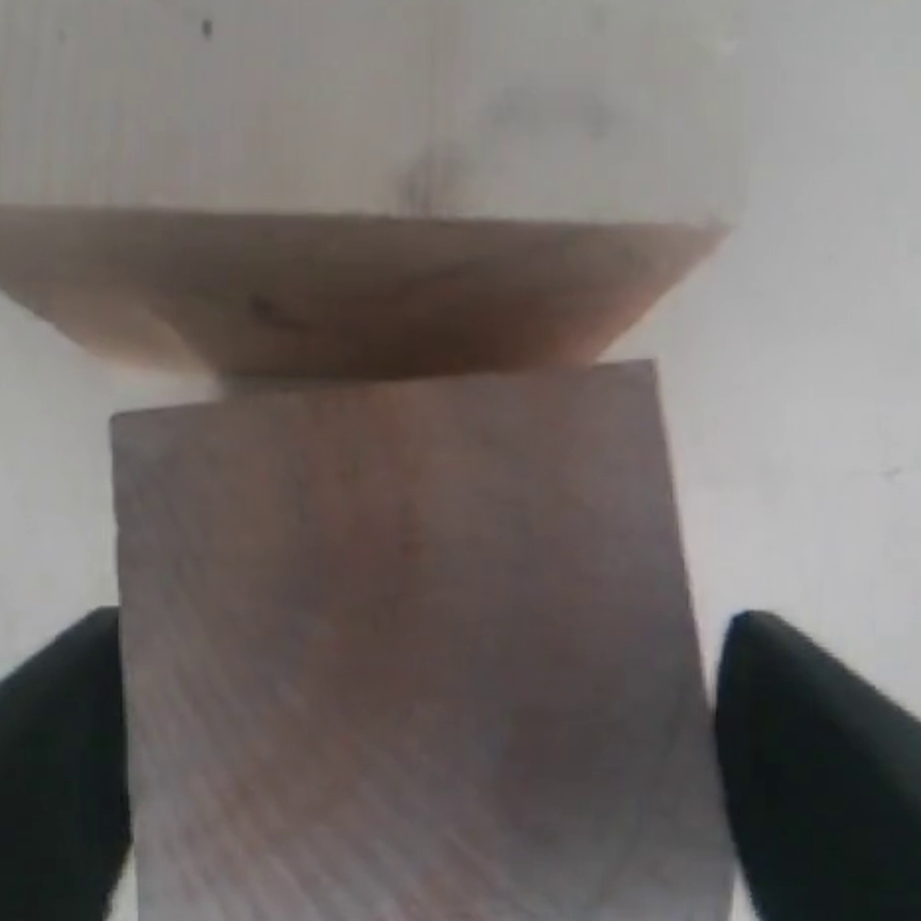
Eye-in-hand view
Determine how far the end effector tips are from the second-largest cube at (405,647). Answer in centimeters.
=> around 2.4 cm
